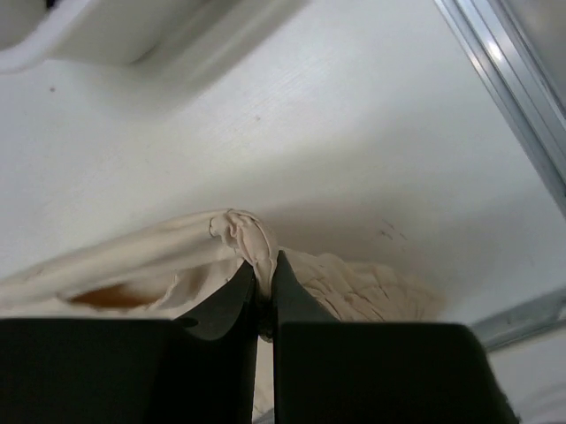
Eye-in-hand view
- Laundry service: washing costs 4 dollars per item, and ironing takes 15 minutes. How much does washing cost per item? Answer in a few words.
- 4 dollars per item
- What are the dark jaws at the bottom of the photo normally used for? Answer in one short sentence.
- They are used to grip and pick things up.
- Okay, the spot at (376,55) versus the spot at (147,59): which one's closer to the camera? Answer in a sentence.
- The spot at (376,55) is closer to the camera.
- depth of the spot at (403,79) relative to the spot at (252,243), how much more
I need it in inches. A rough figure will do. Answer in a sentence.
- It's 7 inches deeper.
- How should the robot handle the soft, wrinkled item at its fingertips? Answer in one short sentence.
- Pinch a fold firmly and lift it slowly so that it doesn't slip or snag.
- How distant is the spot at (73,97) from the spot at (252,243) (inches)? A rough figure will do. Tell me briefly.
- 16 inches
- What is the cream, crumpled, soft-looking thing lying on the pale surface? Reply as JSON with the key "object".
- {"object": "a piece of cloth"}
